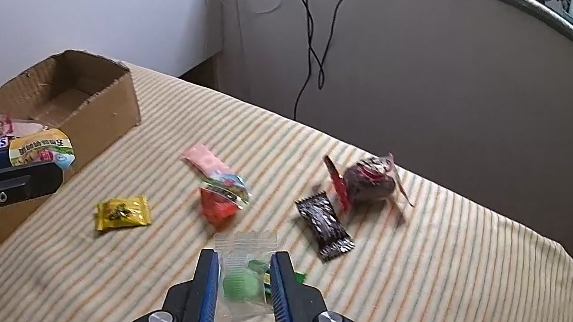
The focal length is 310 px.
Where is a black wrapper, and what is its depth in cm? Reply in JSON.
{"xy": [323, 226], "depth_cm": 22.4}
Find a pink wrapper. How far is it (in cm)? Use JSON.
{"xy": [206, 159], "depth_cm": 27.9}
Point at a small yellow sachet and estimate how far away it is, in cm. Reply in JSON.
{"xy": [123, 213], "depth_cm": 23.6}
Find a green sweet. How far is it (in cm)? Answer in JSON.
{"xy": [243, 282], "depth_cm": 11.5}
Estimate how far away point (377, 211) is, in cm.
24.2
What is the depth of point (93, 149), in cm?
28.2
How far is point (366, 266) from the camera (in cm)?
21.1
